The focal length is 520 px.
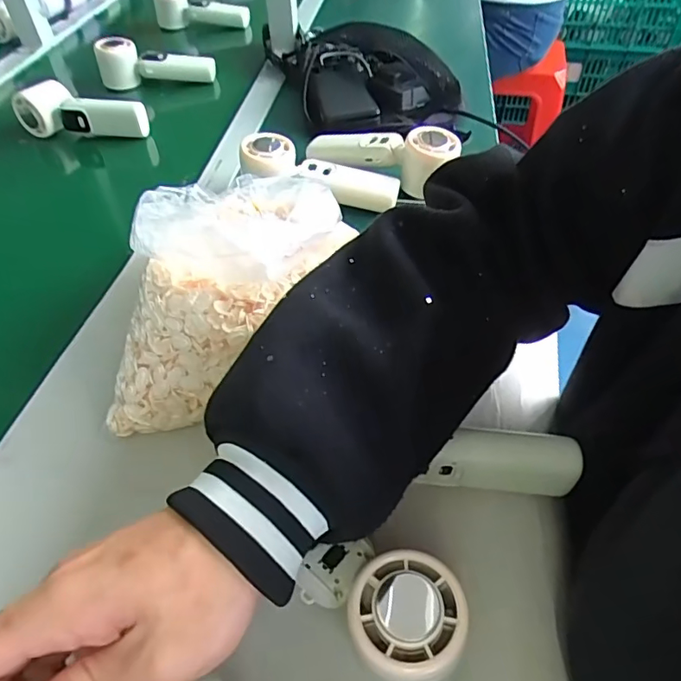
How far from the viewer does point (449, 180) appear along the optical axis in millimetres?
320

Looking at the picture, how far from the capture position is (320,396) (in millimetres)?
232

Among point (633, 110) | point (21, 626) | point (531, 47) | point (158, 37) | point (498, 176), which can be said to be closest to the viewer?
point (21, 626)

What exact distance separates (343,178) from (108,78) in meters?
0.479

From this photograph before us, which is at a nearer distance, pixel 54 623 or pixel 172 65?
pixel 54 623

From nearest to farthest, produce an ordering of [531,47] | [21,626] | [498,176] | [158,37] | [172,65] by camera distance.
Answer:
[21,626]
[498,176]
[172,65]
[158,37]
[531,47]

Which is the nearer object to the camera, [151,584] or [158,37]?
[151,584]

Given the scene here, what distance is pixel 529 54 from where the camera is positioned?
134.1 centimetres

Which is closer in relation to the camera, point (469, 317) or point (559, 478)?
point (469, 317)

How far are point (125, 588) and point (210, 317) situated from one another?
0.165 metres

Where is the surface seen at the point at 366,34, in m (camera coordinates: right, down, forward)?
(0.038, -0.439, 0.739)

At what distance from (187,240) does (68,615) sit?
0.678 ft

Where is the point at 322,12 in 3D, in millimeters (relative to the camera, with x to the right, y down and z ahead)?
(-36, -654, 1026)

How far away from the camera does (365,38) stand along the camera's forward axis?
2.425 ft

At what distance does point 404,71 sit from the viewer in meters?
0.650

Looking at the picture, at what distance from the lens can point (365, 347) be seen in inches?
9.98

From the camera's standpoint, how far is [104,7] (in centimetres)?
109.7

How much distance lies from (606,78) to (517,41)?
71.9 centimetres

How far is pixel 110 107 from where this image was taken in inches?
24.67

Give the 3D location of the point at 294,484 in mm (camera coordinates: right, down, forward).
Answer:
(-20, 60, 219)

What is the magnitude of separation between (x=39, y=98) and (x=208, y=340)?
0.536m

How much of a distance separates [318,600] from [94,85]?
1066mm

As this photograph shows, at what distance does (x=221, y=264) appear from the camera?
30.7cm
